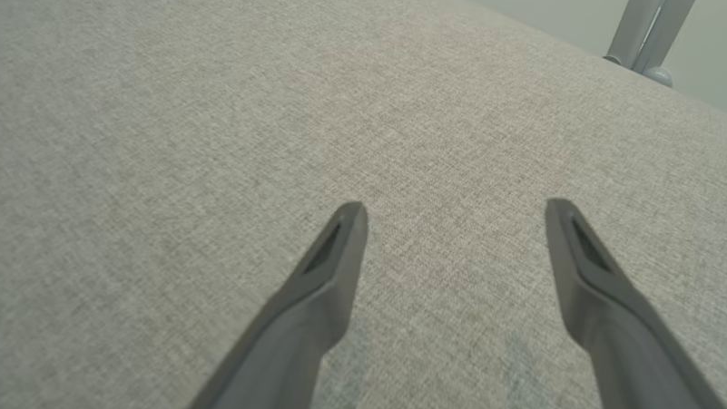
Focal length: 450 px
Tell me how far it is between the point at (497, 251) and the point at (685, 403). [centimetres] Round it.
10
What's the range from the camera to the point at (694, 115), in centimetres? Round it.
23
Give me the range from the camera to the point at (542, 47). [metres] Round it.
0.27
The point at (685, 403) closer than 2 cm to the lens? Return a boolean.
False
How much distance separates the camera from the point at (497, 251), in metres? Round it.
0.15
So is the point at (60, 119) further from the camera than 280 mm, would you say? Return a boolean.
False
